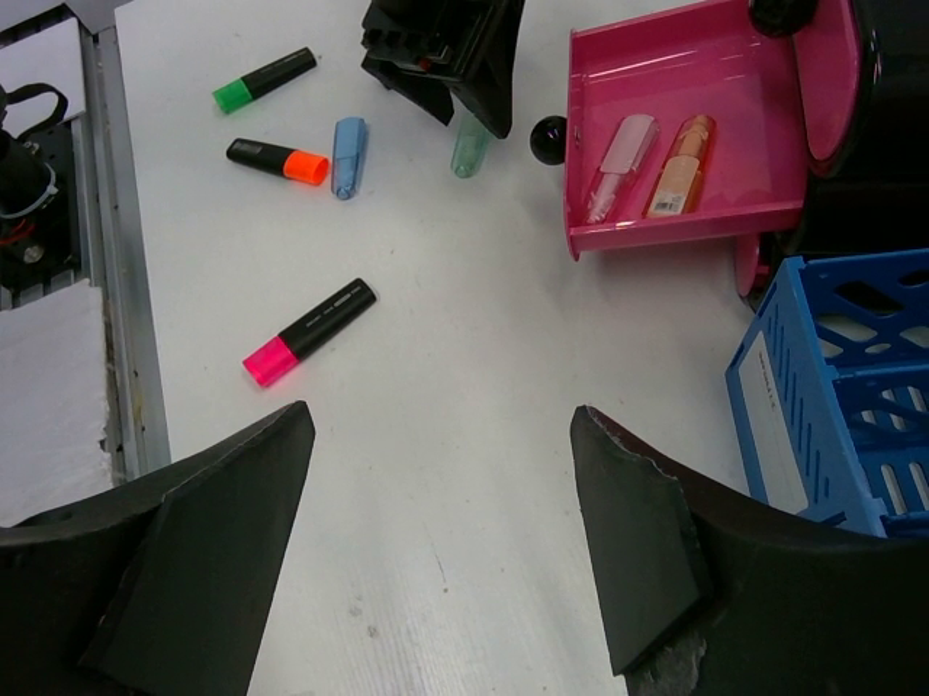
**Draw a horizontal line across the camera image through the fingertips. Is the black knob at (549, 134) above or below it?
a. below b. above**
b. above

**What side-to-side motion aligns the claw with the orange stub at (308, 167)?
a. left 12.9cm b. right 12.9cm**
a. left 12.9cm

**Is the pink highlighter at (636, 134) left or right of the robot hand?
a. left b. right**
b. right

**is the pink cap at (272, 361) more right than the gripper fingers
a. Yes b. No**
b. No

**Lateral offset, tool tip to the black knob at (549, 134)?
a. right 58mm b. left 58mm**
a. right 58mm

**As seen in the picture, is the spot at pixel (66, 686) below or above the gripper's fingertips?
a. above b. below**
b. below

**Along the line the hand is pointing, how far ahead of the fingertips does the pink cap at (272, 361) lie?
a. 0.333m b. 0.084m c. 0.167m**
c. 0.167m

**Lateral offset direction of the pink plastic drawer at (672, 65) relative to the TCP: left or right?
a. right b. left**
a. right

